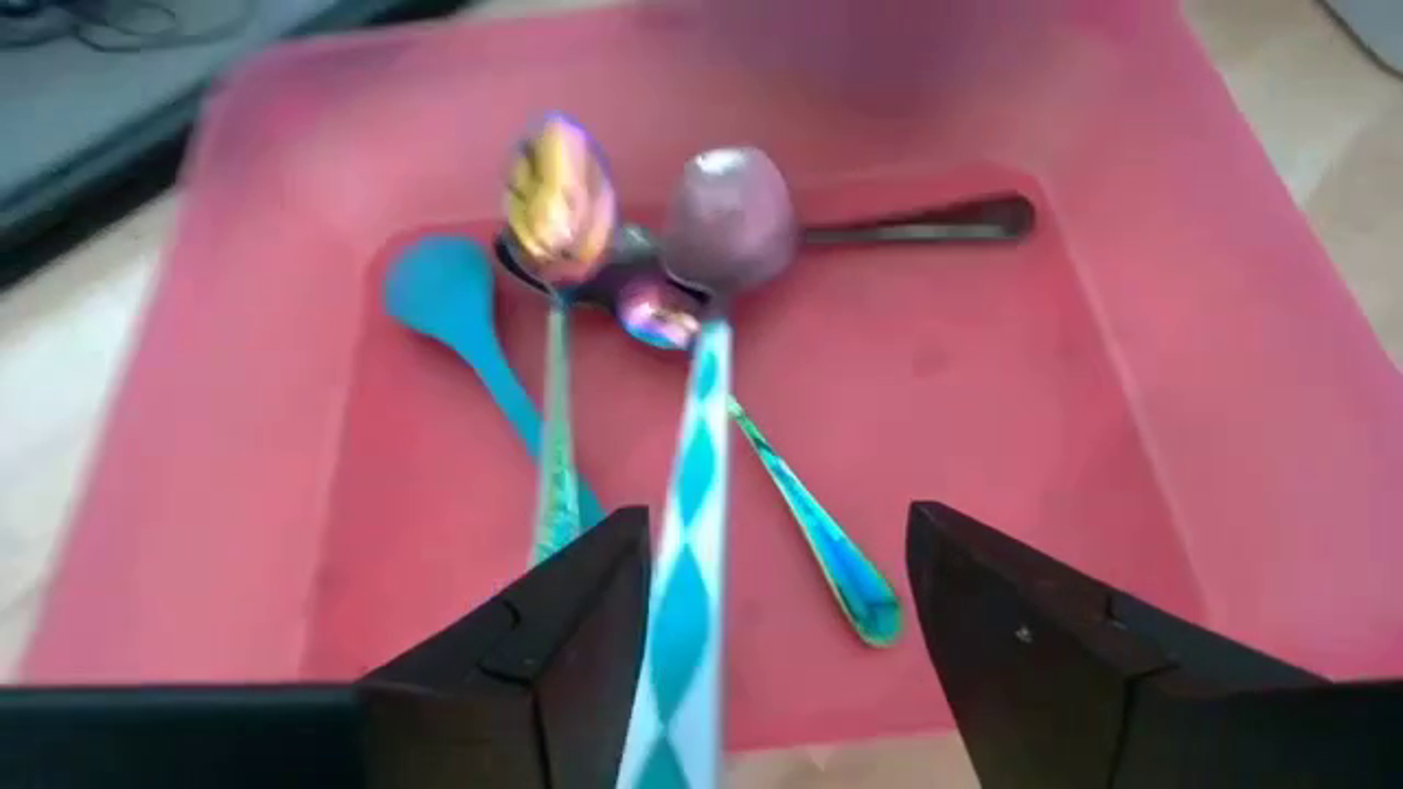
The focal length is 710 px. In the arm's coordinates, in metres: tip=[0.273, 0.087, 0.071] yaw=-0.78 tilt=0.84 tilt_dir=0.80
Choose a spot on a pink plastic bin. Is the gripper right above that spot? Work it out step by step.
Pink plastic bin: pixel (1119, 382)
Going straight down, the gripper lands at: (751, 630)
Error right in the image ~ 0.111 m
Error up in the image ~ 0.069 m
Image right, in the arm's axes = (cos(yaw), sin(yaw)) = (cos(-0.78), sin(-0.78)) = (0.711, -0.703)
Image up, in the arm's axes = (-sin(yaw), cos(yaw)) = (0.703, 0.711)
Move = error right * image right + error up * image up = 0.111 * (0.711, -0.703) + 0.069 * (0.703, 0.711) = (0.127, -0.029) m
Goal = tip + move = (0.273, 0.087) + (0.127, -0.029) = (0.400, 0.058) m
Length of the move = sqrt(0.127**2 + (-0.029)**2) = 0.130 m
Lined up (within 0.02 m)? 0.130 >= 0.02, so no
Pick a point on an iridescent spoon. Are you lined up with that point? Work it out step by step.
Iridescent spoon: pixel (562, 207)
Going straight down, the gripper lands at: (751, 630)
Error right in the image ~ -0.052 m
Error up in the image ~ 0.112 m
Image right, in the arm's axes = (cos(yaw), sin(yaw)) = (cos(-0.78), sin(-0.78)) = (0.711, -0.703)
Image up, in the arm's axes = (-sin(yaw), cos(yaw)) = (0.703, 0.711)
Move = error right * image right + error up * image up = -0.052 * (0.711, -0.703) + 0.112 * (0.703, 0.711) = (0.042, 0.116) m
Goal = tip + move = (0.273, 0.087) + (0.042, 0.116) = (0.315, 0.203) m
Length of the move = sqrt(0.042**2 + 0.116**2) = 0.123 m
Lined up (within 0.02 m)? 0.123 >= 0.02, so no
